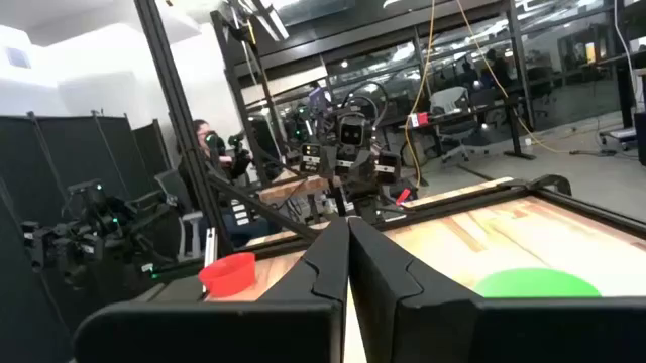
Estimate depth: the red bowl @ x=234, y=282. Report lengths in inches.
Depth: 25.3 in.

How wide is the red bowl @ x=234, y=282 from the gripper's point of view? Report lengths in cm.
Around 10.3 cm, I'd say.

